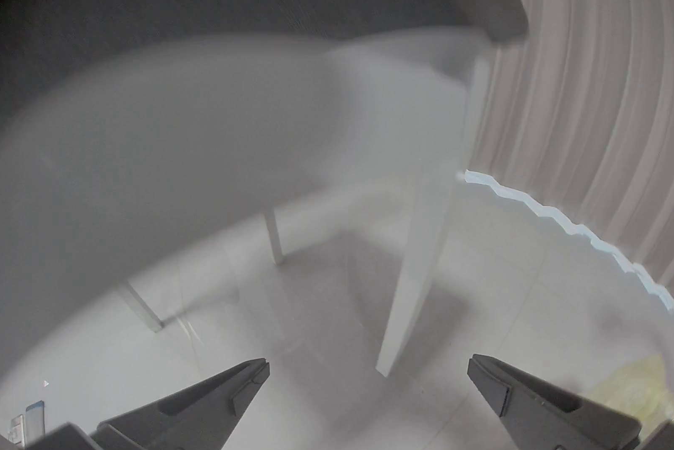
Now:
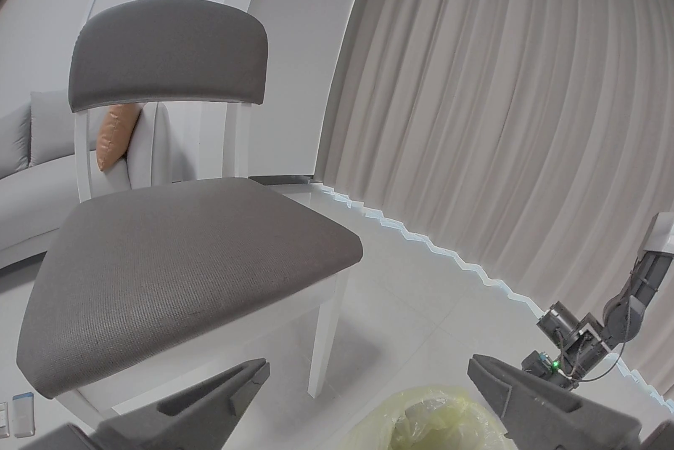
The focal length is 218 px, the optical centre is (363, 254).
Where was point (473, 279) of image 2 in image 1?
[554, 222]
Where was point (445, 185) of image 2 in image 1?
[512, 111]
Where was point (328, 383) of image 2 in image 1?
[409, 362]
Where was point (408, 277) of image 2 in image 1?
[484, 218]
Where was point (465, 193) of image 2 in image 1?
[538, 119]
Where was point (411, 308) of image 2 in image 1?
[497, 255]
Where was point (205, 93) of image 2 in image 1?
out of view
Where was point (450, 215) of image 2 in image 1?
[521, 146]
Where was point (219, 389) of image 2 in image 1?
on the gripper
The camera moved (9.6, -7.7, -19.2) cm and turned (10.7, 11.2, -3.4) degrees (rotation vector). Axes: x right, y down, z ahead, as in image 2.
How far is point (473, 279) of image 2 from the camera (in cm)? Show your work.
In image 1: (554, 222)
Lens distortion: too large to triangulate
Depth ≈ 122.4 cm
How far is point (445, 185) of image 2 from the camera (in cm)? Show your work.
In image 1: (512, 111)
Lens distortion: too large to triangulate
Depth ≈ 136.8 cm
